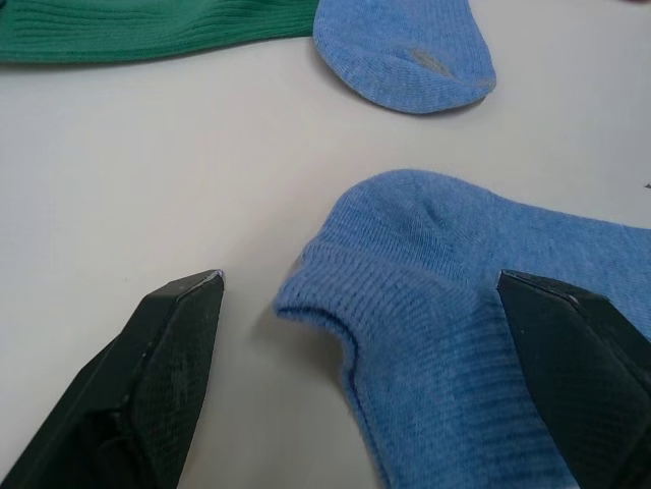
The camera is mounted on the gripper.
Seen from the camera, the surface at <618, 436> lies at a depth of 61 millimeters.
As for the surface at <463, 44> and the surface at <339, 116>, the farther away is the surface at <463, 44>.
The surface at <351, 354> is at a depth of 84 millimeters.
